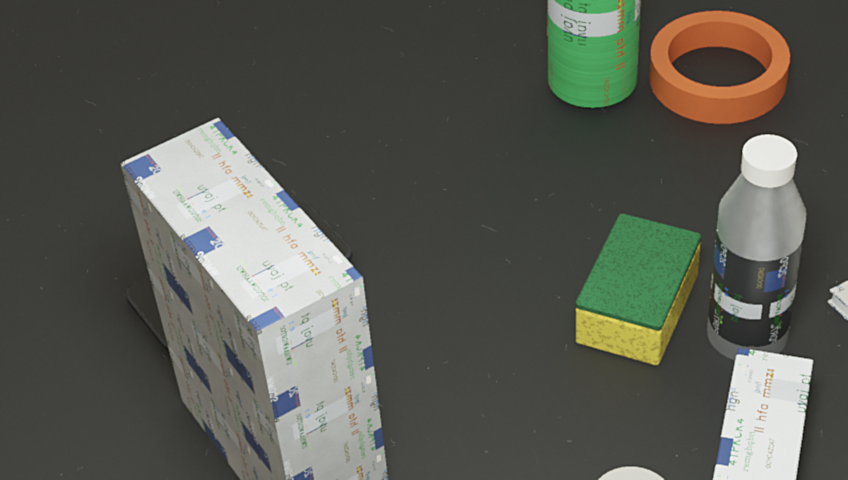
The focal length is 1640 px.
Relative to the camera, the bottle at (757,252) sits at a depth of 960 millimeters.
The estimated depth of the sponge at (637,288) from the camera is 1027 millimeters.
Comparing how far the box at (257,313) and the spot at pixel (774,391) are from the camera, the nearer is the box at (257,313).
The depth of the spot at pixel (683,210) is 1128 millimeters.
Comparing how far the spot at pixel (724,254) and the spot at pixel (116,193) are from the camera, the farther is the spot at pixel (116,193).
